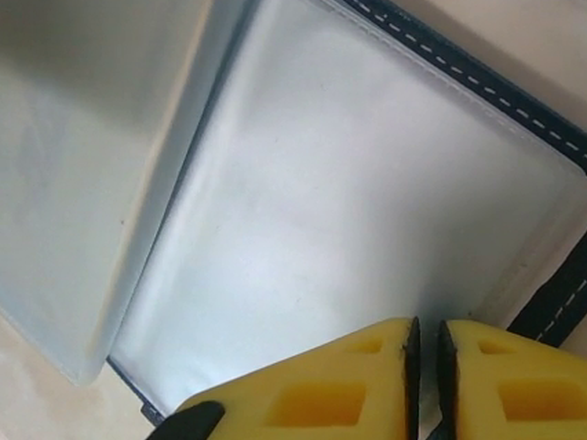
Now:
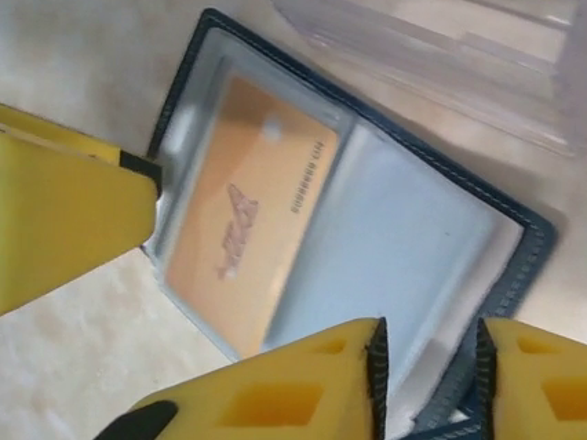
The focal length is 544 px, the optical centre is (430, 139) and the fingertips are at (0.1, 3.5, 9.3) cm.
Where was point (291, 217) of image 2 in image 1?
[134, 129]
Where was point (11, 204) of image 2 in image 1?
out of view
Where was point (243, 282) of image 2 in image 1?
[53, 233]
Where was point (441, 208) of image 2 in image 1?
[451, 136]
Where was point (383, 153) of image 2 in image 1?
[326, 31]
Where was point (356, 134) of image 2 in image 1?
out of view
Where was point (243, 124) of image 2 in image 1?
out of view
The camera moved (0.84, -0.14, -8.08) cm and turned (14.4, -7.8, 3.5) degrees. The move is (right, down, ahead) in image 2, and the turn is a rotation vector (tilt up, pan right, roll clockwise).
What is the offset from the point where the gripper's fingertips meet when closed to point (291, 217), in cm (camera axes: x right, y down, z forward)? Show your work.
Same point in image 1: (134, 129)
Lens distortion: small
Without the rotation = (134, 129) rotated by (-14.4, 7.8, -3.5) degrees = (221, 280)
Shift in x = 221 - 291 = -70 px
Pixels from centre = 221 - 430 = -209 px
Depth = (focal length * move right - pixels from centre * move ahead) / shift = (544 * 0.84 - (-209) * (-8.08)) / (-70) = (456.96 - 1688.72) / (-70) = -1231.76 / (-70) = 17.6 cm
Right of the camera = (x - centre x) * depth / focal length = (291 - 430) * 17.6 / 544 = -4.5 cm
Down from the camera = (y - centre y) * depth / focal length = (217 - 139) * 17.6 / 544 = 2.5 cm
Offset = (right, down, depth) - fingertips = (-4.5, 2.5, 17.6) - (0.1, 3.5, 9.3) = (-4.6, -1.0, 8.3) cm
Between the fingers? no
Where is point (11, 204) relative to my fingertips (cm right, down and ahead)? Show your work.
Same point in image 1: out of view, so can't triangulate
Depth by eye ≈ 9.9 cm
Right of the camera = (x - centre x) * depth / focal length = (11 - 430) * 9.9 / 544 = -7.6 cm
Down from the camera = (y - centre y) * depth / focal length = (204 - 139) * 9.9 / 544 = 1.2 cm
Offset = (right, down, depth) - fingertips = (-7.6, 1.2, 9.9) - (0.1, 3.5, 9.3) = (-7.7, -2.3, 0.6) cm
Between the fingers? no
